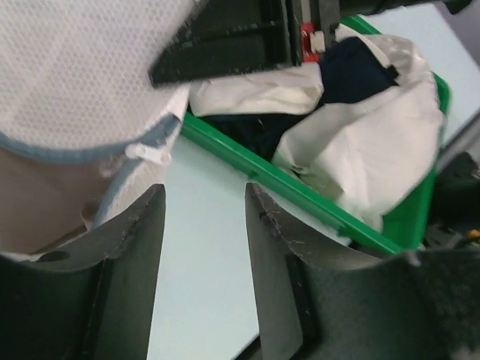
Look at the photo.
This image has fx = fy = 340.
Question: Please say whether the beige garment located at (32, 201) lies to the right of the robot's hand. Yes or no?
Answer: no

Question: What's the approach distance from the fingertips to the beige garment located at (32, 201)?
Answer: Counting only the direction the gripper points, the beige garment located at (32, 201) is ahead of the jaw tips by 6.4 centimetres.

